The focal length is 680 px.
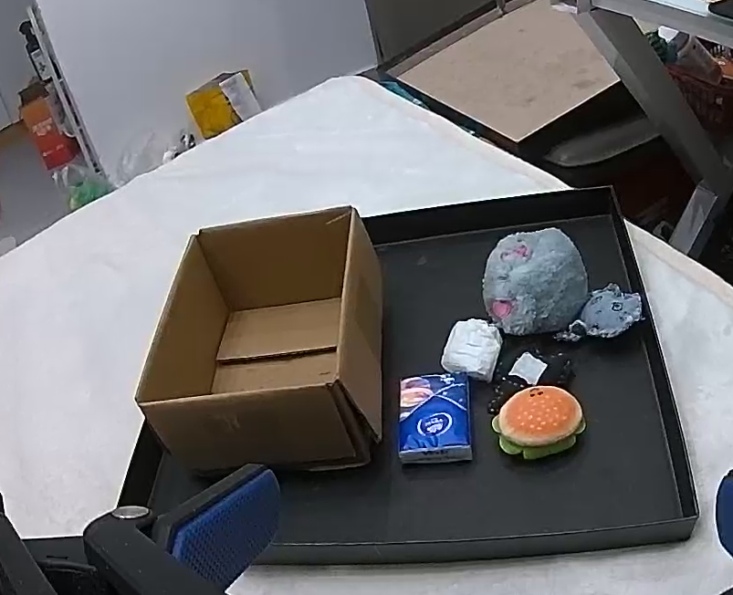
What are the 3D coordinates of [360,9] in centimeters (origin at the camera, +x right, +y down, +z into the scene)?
(-4.4, -84.8, 189.3)

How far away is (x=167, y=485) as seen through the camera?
0.510 m

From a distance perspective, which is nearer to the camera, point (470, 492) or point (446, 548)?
point (446, 548)

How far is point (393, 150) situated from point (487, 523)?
1.640 ft

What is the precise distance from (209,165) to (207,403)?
552 mm

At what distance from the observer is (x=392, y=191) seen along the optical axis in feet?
2.425

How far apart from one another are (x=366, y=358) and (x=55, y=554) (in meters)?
0.395

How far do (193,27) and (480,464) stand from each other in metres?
1.595

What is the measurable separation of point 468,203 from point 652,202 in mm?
386

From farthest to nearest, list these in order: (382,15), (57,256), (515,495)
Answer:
(382,15) → (57,256) → (515,495)

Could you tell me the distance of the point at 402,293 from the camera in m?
0.604

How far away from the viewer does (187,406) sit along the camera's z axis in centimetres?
43.5

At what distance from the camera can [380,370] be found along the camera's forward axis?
19.83 inches

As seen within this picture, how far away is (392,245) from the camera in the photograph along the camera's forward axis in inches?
25.68

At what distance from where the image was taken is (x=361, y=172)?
78.6 centimetres

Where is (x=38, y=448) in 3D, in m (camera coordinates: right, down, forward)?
(-0.317, 0.138, 0.583)

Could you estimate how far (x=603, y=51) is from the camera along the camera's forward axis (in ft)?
2.071

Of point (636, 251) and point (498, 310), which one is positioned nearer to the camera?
point (498, 310)

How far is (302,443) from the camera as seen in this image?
1.483 feet

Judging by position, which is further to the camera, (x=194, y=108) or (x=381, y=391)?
(x=194, y=108)

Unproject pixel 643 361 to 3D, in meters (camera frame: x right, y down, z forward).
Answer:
(0.208, 0.049, 0.483)

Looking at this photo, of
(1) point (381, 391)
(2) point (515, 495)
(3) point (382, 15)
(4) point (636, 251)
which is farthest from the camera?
(3) point (382, 15)

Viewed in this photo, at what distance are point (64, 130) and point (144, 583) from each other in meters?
2.413
